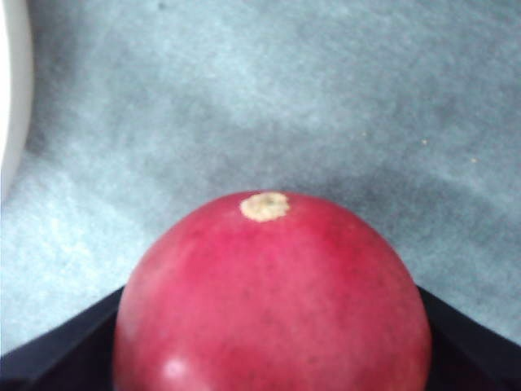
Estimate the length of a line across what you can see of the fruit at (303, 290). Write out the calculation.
Actual span: about 6.6 cm
Opposite edges: (124, 290), (417, 290)
Span in pixels = 417 - 124 = 293 px
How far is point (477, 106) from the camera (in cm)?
10.7
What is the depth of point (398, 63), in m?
0.11
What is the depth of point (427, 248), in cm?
12.1
